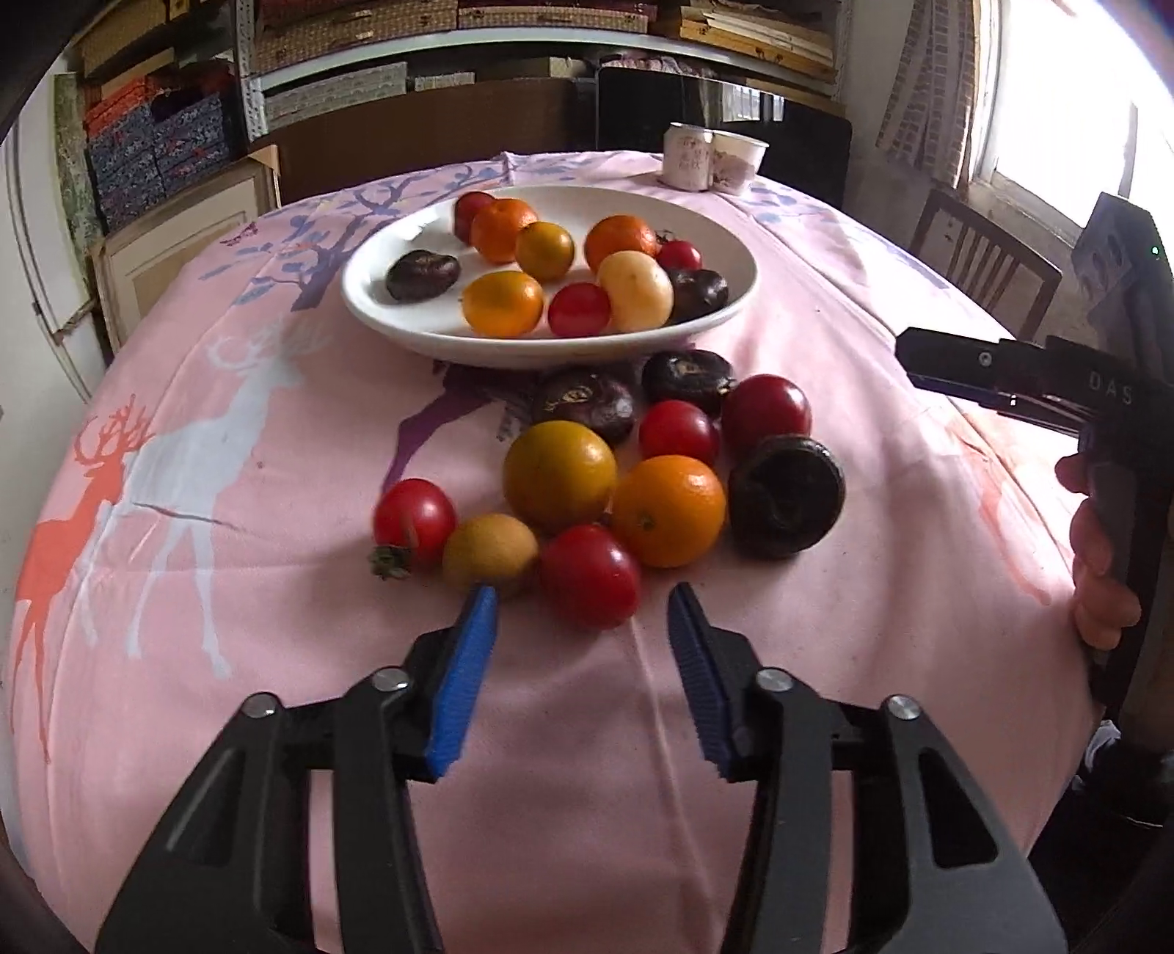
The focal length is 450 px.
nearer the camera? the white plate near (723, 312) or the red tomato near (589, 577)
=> Going with the red tomato.
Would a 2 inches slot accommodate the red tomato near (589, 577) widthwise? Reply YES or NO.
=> YES
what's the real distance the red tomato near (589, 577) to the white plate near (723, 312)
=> Just about 6 inches.
